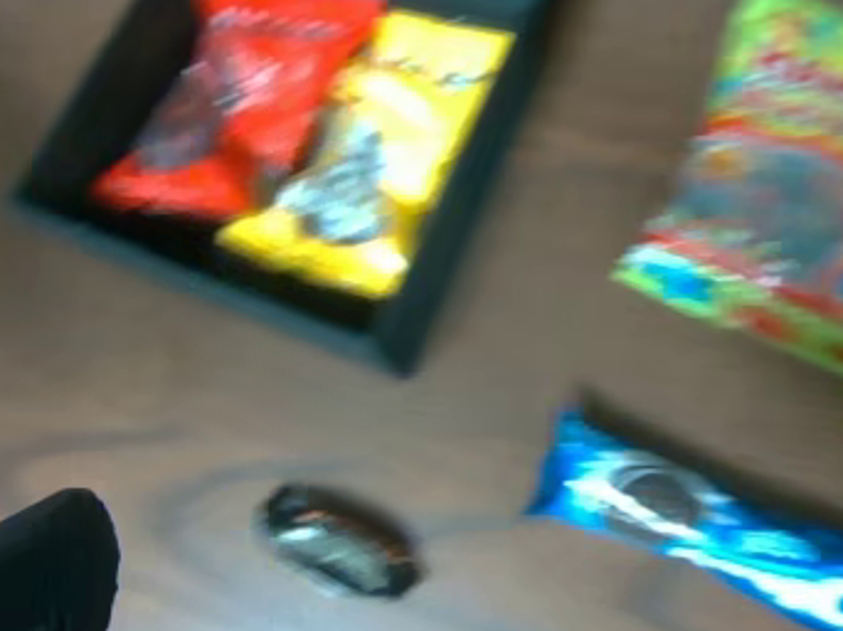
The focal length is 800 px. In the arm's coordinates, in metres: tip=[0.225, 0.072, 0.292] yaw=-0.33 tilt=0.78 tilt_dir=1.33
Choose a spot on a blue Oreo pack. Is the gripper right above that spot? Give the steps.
Blue Oreo pack: pixel (809, 570)
Where the gripper would land: (553, 555)
Offset right in the picture ~ 0.107 m
Offset up in the picture ~ -0.006 m
Picture right, in the arm's axes = (cos(yaw), sin(yaw)) = (cos(-0.33), sin(-0.33)) = (0.946, -0.324)
Picture up, in the arm's axes = (-sin(yaw), cos(yaw)) = (0.324, 0.946)
Move = offset right * picture right + offset up * picture up = 0.107 * (0.946, -0.324) + (-0.006) * (0.324, 0.946) = (0.099, -0.040) m
Goal = tip + move = (0.225, 0.072) + (0.099, -0.040) = (0.324, 0.032) m
Length of the move = sqrt(0.099**2 + (-0.040)**2) = 0.107 m
Lined up (within 0.02 m)? 0.107 >= 0.02, so no
